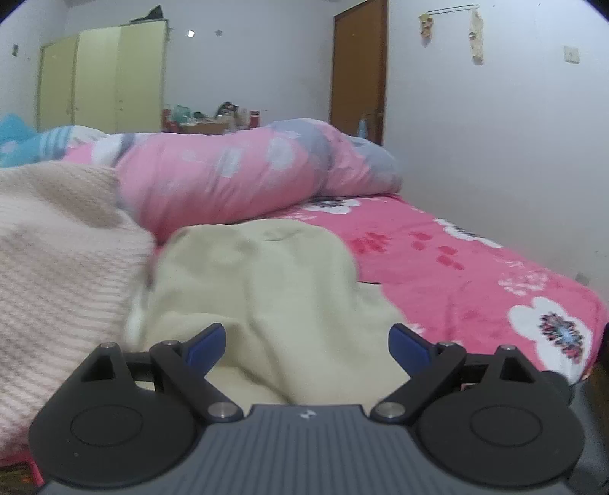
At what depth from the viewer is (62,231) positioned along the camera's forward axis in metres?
0.26

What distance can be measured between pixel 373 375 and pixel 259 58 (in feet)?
9.15

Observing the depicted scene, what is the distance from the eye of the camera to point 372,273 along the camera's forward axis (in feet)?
1.67

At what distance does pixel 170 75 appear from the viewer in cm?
193.7

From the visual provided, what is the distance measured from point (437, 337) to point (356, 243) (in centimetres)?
31.9

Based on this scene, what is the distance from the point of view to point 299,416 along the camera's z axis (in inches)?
2.36

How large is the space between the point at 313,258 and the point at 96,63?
8.314ft

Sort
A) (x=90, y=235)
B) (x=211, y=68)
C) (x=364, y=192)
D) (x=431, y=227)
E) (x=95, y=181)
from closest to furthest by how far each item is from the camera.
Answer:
(x=90, y=235) < (x=95, y=181) < (x=431, y=227) < (x=364, y=192) < (x=211, y=68)

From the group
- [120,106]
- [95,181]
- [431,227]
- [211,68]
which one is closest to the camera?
[95,181]

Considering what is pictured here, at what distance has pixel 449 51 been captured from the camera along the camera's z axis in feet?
4.08

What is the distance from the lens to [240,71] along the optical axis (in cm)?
216.3

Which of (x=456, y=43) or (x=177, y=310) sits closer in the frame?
(x=177, y=310)

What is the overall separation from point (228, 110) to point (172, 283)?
7.634 feet

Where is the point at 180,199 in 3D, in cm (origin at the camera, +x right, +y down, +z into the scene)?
(-28.1, -13.6, 59.7)

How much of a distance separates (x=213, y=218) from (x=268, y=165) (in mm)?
200

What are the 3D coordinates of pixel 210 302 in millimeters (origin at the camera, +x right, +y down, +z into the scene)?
(-118, 54, 347)

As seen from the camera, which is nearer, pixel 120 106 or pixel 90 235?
pixel 90 235

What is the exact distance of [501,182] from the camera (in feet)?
3.95

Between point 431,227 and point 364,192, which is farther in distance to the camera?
point 364,192

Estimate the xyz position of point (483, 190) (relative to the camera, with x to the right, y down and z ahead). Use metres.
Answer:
(0.989, -0.383, 1.317)

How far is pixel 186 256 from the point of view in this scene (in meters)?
0.40

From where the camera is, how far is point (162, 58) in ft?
5.47

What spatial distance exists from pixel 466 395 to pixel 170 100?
272.8cm
